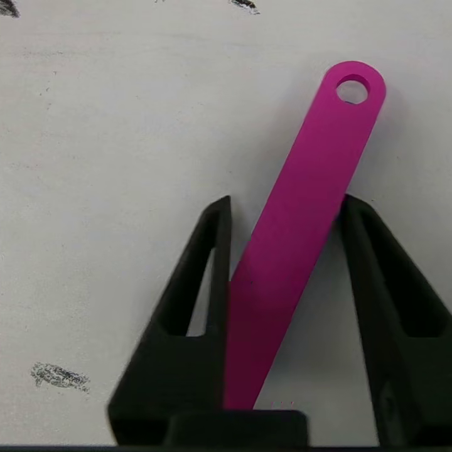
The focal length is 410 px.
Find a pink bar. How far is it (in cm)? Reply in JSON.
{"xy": [302, 206], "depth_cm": 11.7}
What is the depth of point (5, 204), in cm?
13.1
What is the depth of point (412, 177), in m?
0.128
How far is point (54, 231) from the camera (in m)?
0.129
